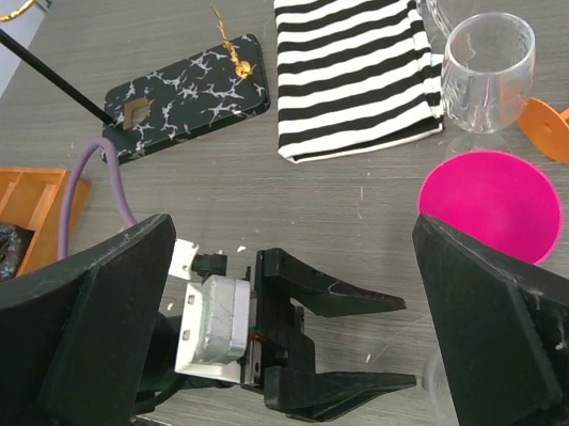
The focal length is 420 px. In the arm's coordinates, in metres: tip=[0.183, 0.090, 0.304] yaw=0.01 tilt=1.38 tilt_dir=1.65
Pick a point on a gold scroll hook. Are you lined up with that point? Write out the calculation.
Gold scroll hook: at (18, 12)
Where the gripper would land if lowered vertically: (396, 333)
Offset right in the image ≈ -0.239 m
Offset up in the image ≈ 0.215 m
Image right, in the arm's axes = (cos(yaw), sin(yaw)) = (cos(0.01), sin(0.01)) = (1.000, 0.010)
Image up, in the arm's axes = (-sin(yaw), cos(yaw)) = (-0.010, 1.000)
Move = offset right * image right + offset up * image up = -0.239 * (1.000, 0.010) + 0.215 * (-0.010, 1.000) = (-0.241, 0.213) m
Target = tip + move = (0.183, 0.090) + (-0.241, 0.213) = (-0.058, 0.303) m
Length of the move = sqrt((-0.241)^2 + 0.213^2) = 0.322 m
Lined up (within 0.02 m)? 0.322 >= 0.02, so no
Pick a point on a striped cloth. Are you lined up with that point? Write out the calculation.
Striped cloth: at (360, 83)
Where the gripper would land if lowered vertically: (396, 333)
Offset right in the image ≈ -0.012 m
Offset up in the image ≈ 0.295 m
Image right, in the arm's axes = (cos(yaw), sin(yaw)) = (cos(0.01), sin(0.01)) = (1.000, 0.010)
Image up, in the arm's axes = (-sin(yaw), cos(yaw)) = (-0.010, 1.000)
Move = offset right * image right + offset up * image up = -0.012 * (1.000, 0.010) + 0.295 * (-0.010, 1.000) = (-0.015, 0.295) m
Target = tip + move = (0.183, 0.090) + (-0.015, 0.295) = (0.168, 0.385) m
Length of the move = sqrt((-0.015)^2 + 0.295^2) = 0.295 m
Lined up (within 0.02 m)? 0.295 >= 0.02, so no
